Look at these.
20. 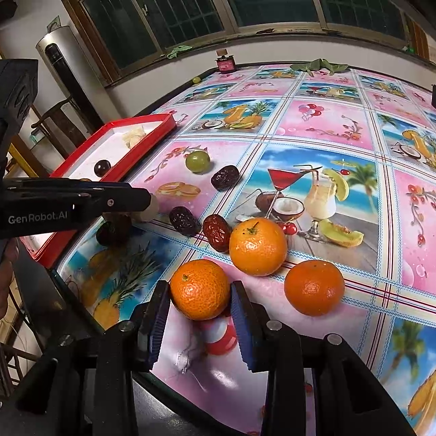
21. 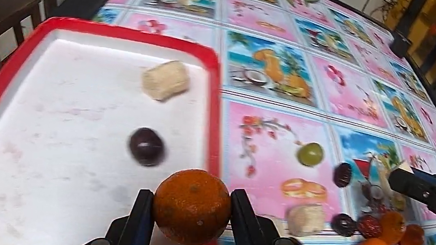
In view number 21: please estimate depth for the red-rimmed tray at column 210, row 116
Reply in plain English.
Looks like 23.7 cm.
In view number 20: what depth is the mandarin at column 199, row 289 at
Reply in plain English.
I'd say 10.6 cm.
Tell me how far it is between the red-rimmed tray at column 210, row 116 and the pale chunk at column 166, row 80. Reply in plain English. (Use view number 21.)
Roughly 5.2 cm in a straight line.
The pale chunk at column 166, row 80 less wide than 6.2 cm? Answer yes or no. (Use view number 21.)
yes
